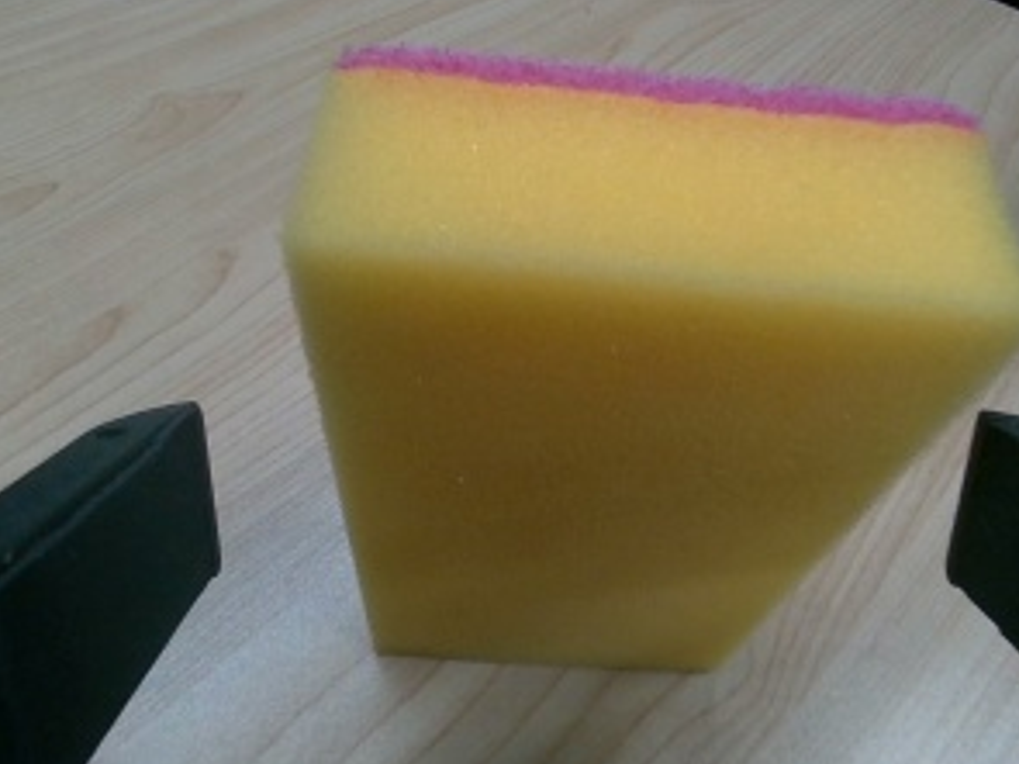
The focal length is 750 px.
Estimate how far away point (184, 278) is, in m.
0.202
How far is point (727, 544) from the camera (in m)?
0.103
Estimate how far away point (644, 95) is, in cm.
7.7
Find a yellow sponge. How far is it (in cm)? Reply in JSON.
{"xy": [654, 368], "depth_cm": 7.3}
